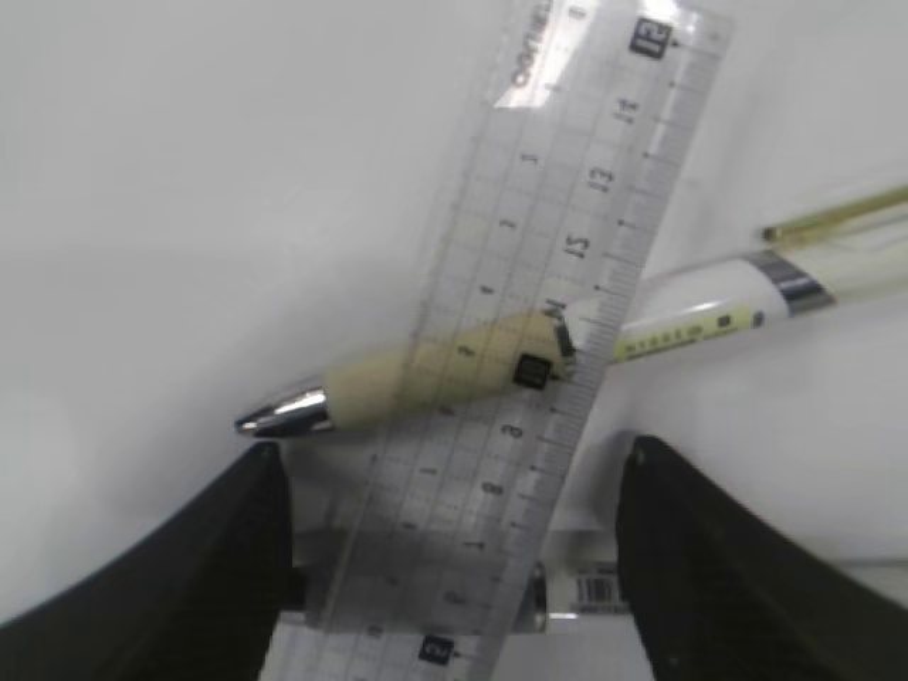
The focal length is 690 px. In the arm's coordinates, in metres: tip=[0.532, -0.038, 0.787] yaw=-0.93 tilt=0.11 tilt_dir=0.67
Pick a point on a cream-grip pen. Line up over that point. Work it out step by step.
Cream-grip pen: pixel (755, 290)
Going straight down, the gripper lands at: (450, 459)
Error right in the picture ≈ 0.046 m
Error up in the picture ≈ 0.033 m
Picture right, in the arm's axes = (cos(yaw), sin(yaw)) = (cos(-0.93), sin(-0.93)) = (0.598, -0.802)
Picture up, in the arm's axes = (-sin(yaw), cos(yaw)) = (0.802, 0.598)
Move = error right * picture right + error up * picture up = 0.046 * (0.598, -0.802) + 0.033 * (0.802, 0.598) = (0.054, -0.017) m
Target = tip + move = (0.532, -0.038) + (0.054, -0.017) = (0.586, -0.055) m
Length of the move = sqrt(0.054^2 + (-0.017)^2) = 0.057 m
Already lined up (within 0.02 m)? 0.057 >= 0.02, so no
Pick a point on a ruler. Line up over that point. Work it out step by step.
Ruler: pixel (582, 126)
Going straight down, the gripper lands at: (450, 459)
Error right in the picture ≈ 0.018 m
Error up in the picture ≈ 0.056 m
Picture right, in the arm's axes = (cos(yaw), sin(yaw)) = (cos(-0.93), sin(-0.93)) = (0.598, -0.802)
Picture up, in the arm's axes = (-sin(yaw), cos(yaw)) = (0.802, 0.598)
Move = error right * picture right + error up * picture up = 0.018 * (0.598, -0.802) + 0.056 * (0.802, 0.598) = (0.056, 0.019) m
Target = tip + move = (0.532, -0.038) + (0.056, 0.019) = (0.588, -0.019) m
Length of the move = sqrt(0.056^2 + 0.019^2) = 0.059 m
Already lined up (within 0.02 m)? 0.059 >= 0.02, so no
